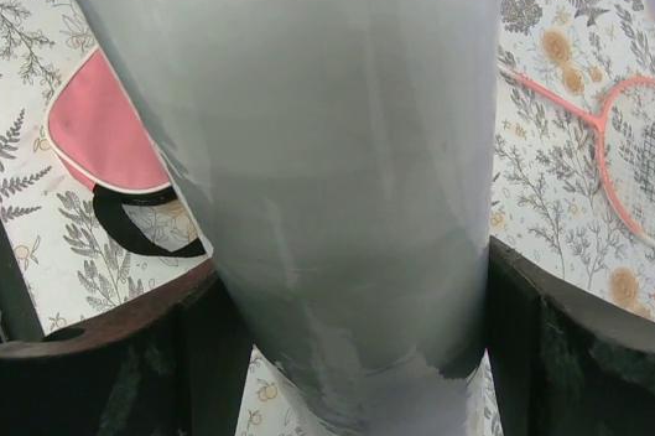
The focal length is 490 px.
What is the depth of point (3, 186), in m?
0.314
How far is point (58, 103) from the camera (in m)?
0.316
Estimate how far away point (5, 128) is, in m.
0.321
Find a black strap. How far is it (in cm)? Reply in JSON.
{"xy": [109, 203], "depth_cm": 31.3}
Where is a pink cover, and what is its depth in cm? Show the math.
Location: (98, 136)
Opposite edges: (68, 82), (129, 192)
Apparent size = sqrt((129 - 68)^2 + (192 - 82)^2) = 126 px
Physical size: about 8.5 cm
Distance = focal length * physical size / apparent size = 490 * 8.5 / 126 = 33.1 cm
